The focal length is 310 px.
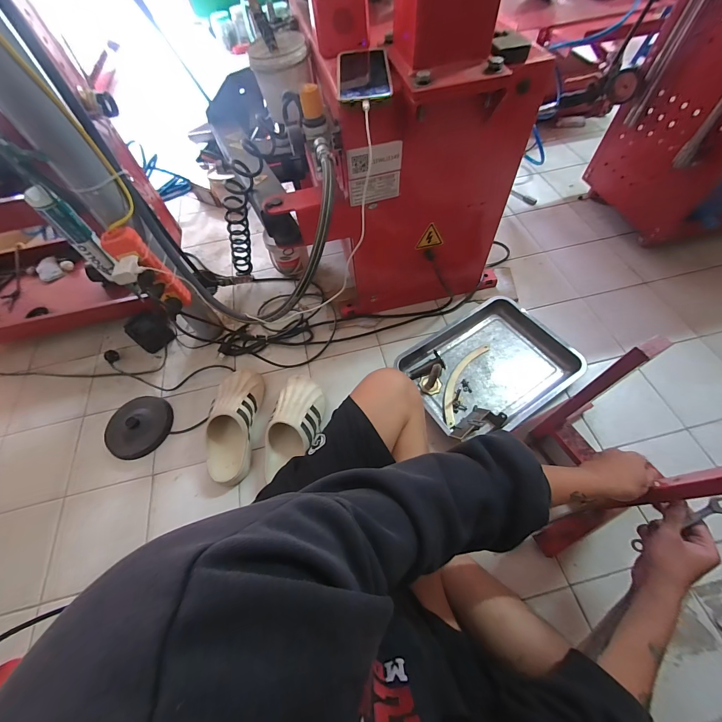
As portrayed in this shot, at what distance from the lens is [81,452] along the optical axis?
0.75 m

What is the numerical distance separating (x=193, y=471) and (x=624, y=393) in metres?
1.00

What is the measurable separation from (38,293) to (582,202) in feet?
5.75

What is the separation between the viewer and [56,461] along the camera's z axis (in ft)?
2.44

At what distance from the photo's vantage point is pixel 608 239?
970 mm

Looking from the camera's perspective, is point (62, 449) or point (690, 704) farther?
point (62, 449)

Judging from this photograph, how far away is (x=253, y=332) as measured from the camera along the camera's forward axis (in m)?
0.90

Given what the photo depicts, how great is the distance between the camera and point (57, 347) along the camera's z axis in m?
0.92

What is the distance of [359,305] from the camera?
0.89 m

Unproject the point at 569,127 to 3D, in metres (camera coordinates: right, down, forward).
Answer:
(0.825, -0.925, 1.233)

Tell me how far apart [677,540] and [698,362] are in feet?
1.73

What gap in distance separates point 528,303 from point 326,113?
69.4 cm

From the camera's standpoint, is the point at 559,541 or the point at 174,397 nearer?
the point at 559,541

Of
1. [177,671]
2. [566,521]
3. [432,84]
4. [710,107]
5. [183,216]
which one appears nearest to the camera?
[177,671]

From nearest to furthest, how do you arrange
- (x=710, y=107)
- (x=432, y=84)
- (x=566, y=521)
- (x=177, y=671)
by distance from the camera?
(x=177, y=671)
(x=432, y=84)
(x=566, y=521)
(x=710, y=107)

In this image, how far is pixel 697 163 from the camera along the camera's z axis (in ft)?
2.29

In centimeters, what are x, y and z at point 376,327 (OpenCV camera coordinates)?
(4.3, -9.4, 87.9)

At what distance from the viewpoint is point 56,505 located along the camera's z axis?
27.06 inches

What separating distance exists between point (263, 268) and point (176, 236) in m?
0.30

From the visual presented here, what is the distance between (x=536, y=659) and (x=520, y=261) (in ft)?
3.03

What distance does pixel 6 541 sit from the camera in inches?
25.55

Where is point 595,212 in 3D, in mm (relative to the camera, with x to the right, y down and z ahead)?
(756, -480, 1003)

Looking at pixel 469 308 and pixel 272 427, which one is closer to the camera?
pixel 272 427
